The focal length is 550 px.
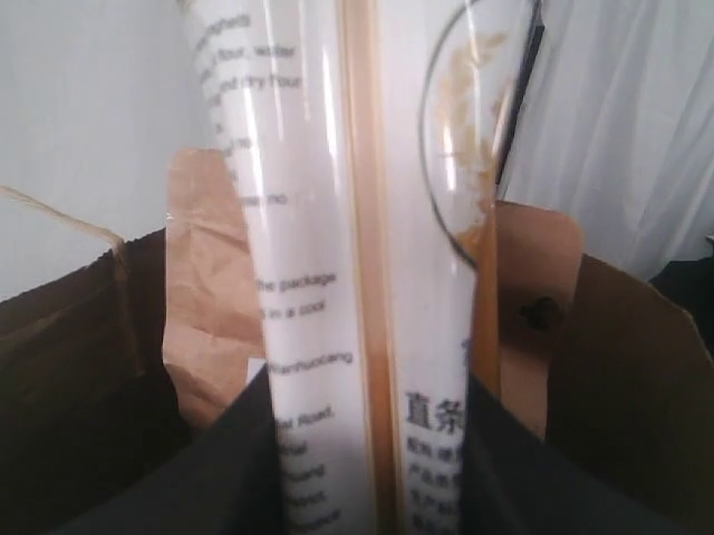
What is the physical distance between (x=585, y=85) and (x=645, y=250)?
0.61 meters

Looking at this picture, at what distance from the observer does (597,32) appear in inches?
74.65

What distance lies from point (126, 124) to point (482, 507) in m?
0.56

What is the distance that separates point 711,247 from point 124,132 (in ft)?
5.69

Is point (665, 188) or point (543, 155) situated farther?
point (543, 155)

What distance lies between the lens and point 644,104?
70.61 inches

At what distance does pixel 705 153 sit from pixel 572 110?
46.4cm

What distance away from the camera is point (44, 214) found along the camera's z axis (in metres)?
0.51

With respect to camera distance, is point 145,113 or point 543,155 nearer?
point 145,113

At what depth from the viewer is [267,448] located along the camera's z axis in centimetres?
7.6

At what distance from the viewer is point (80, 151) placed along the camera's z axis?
0.51 m

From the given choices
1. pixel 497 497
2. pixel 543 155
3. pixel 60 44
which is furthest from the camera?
pixel 543 155

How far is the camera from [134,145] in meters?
0.56

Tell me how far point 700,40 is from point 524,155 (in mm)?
661

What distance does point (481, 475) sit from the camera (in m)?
0.07

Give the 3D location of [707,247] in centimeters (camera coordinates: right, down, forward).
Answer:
(107.2, 1.6, 168.7)

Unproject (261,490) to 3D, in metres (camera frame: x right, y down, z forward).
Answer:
(-0.011, 0.030, 0.068)

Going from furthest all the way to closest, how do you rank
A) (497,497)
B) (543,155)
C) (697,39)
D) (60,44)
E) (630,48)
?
(543,155) → (630,48) → (697,39) → (60,44) → (497,497)

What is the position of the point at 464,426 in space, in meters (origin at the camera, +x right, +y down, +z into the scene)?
(0.017, 0.028, 0.084)

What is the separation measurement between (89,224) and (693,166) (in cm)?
175.0

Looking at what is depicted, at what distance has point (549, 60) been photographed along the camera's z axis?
2043 mm

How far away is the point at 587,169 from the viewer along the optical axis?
6.404 ft

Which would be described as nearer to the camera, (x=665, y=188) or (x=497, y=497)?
(x=497, y=497)
